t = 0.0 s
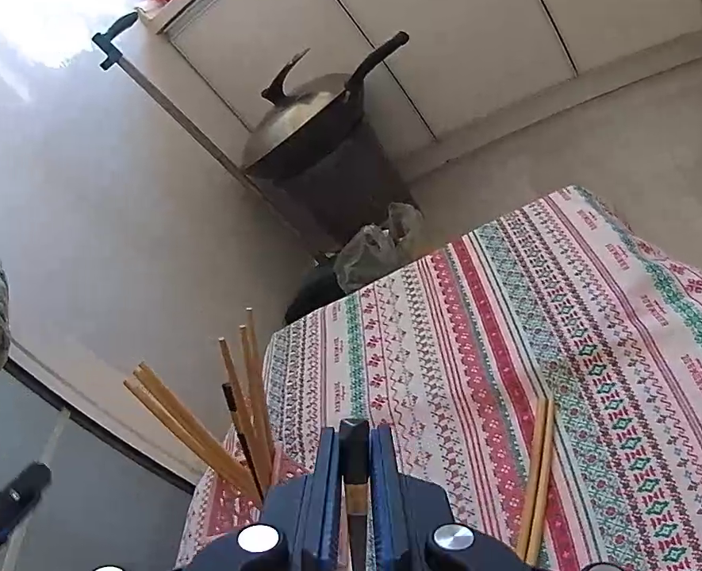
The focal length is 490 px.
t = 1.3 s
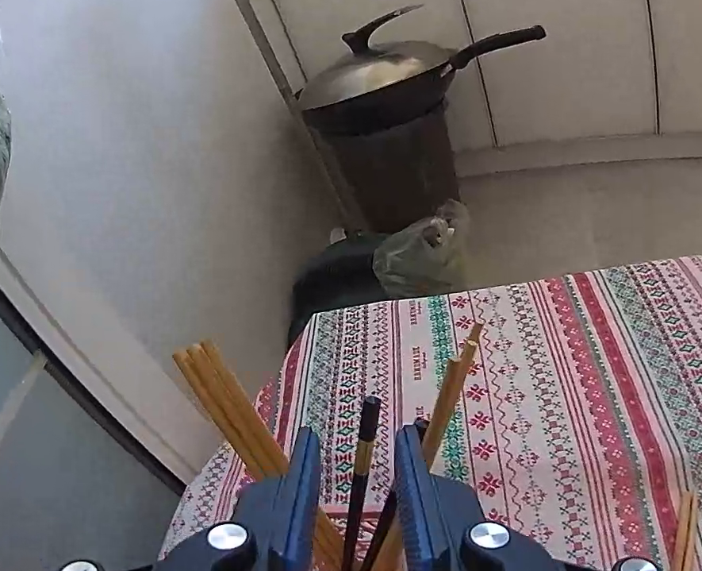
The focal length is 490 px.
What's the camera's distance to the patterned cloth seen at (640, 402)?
From the look of it, the patterned cloth seen at (640, 402) is 329 millimeters from the camera.
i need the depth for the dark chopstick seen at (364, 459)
The distance between the lens and the dark chopstick seen at (364, 459) is 223 millimeters.
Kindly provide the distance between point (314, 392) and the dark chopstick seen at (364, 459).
The real-world distance between point (314, 392) and the dark chopstick seen at (364, 459) is approximately 250 millimeters.
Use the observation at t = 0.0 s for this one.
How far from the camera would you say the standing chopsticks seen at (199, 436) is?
The standing chopsticks seen at (199, 436) are at a depth of 380 millimeters.
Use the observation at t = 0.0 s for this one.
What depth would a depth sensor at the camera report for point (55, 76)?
Measured from the camera, point (55, 76) is 744 millimeters away.
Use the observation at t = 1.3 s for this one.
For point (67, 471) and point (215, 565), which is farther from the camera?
Measured from the camera, the farther of point (67, 471) and point (215, 565) is point (67, 471).
